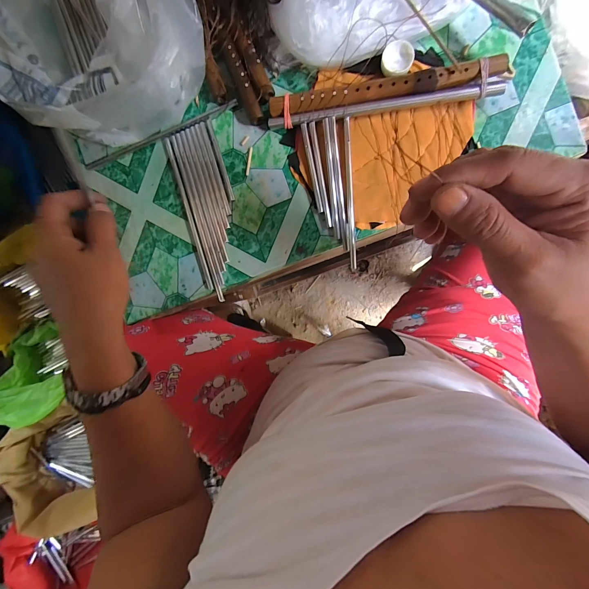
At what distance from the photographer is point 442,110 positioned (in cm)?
30.4

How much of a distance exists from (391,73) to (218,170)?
0.209m

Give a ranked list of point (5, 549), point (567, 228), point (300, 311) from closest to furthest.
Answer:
1. point (567, 228)
2. point (5, 549)
3. point (300, 311)

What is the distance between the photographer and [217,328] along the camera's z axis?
18.04 inches

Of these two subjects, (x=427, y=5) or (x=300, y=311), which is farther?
(x=300, y=311)

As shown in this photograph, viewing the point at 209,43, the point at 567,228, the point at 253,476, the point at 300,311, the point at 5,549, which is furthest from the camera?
the point at 300,311

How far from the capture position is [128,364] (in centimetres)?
25.3

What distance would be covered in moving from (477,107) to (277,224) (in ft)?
0.787

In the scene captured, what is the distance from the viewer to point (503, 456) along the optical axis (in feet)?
0.595

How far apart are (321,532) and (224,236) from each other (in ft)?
0.949

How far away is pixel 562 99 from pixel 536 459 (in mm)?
336

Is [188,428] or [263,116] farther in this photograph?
[188,428]

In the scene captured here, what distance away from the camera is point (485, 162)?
14.0 centimetres

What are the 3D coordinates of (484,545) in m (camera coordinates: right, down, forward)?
(0.100, 0.132, 0.155)

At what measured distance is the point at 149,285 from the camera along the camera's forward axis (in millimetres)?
365

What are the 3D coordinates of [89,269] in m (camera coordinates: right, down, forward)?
(-0.154, -0.019, 0.221)

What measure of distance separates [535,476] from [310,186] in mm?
302

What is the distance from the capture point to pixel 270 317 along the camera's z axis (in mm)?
955

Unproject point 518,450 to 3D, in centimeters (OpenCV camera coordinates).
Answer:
(14.2, 9.9, 18.6)

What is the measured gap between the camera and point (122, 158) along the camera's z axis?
36.4 cm

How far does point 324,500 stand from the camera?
0.601 ft

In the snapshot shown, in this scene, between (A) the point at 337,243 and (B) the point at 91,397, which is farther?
(A) the point at 337,243

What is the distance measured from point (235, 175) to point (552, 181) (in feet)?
0.968
